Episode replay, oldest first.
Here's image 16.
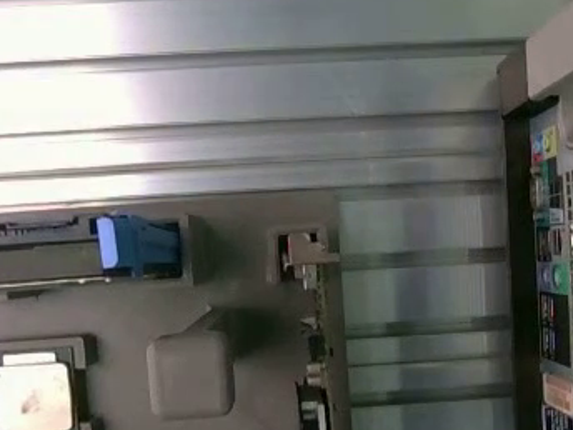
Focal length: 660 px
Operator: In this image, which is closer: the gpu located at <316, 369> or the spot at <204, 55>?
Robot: the gpu located at <316, 369>
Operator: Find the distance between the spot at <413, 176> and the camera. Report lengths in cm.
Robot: 38 cm
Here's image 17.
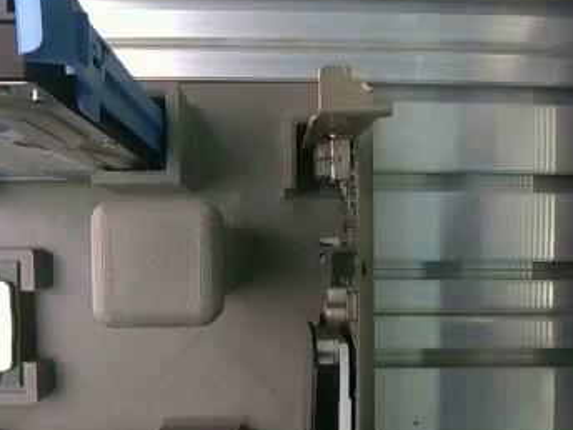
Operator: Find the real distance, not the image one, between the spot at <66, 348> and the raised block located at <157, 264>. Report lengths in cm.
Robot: 16 cm
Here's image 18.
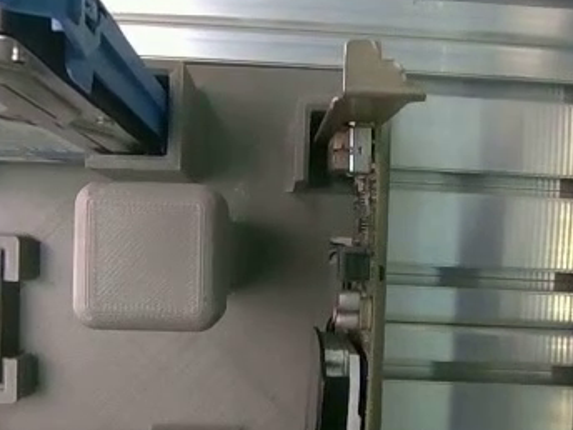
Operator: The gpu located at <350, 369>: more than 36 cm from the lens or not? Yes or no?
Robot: no
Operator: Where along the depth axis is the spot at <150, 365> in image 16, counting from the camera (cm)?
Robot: 23 cm
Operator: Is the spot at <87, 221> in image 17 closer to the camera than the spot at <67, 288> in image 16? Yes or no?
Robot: yes
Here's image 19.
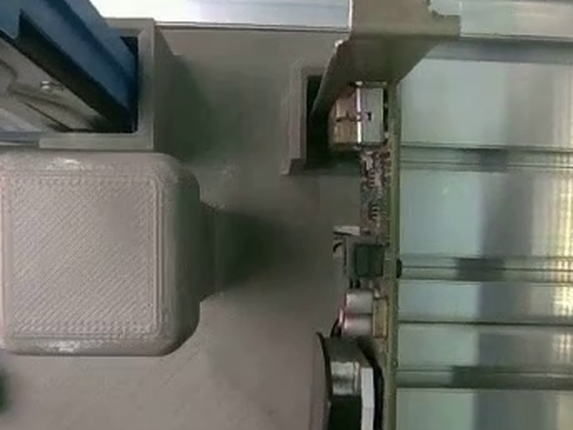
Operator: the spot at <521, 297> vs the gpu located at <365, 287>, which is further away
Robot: the spot at <521, 297>
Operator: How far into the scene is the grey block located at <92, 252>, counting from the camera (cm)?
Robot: 9 cm
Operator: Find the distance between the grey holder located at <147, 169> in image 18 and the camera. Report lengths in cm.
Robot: 23 cm
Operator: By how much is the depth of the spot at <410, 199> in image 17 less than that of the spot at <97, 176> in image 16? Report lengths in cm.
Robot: 8 cm
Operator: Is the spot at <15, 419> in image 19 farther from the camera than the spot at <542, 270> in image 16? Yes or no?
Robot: no
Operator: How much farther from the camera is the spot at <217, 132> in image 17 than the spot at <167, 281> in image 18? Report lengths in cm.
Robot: 17 cm
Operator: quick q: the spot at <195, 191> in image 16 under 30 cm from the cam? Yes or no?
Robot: no
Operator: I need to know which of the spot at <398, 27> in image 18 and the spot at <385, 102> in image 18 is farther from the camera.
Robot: the spot at <398, 27> in image 18
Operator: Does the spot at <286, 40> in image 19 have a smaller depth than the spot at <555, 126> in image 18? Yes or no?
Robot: yes
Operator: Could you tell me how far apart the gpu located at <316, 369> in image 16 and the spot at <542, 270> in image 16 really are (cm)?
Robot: 14 cm
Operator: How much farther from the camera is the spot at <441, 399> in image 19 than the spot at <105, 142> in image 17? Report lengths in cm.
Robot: 3 cm
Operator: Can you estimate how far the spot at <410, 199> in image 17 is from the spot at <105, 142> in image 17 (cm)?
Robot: 14 cm
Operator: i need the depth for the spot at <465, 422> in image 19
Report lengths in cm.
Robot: 23 cm
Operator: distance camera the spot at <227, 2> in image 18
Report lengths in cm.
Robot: 28 cm
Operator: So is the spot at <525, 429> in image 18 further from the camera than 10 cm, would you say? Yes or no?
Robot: yes
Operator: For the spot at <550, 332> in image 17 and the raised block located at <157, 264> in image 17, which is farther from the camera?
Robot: the spot at <550, 332> in image 17
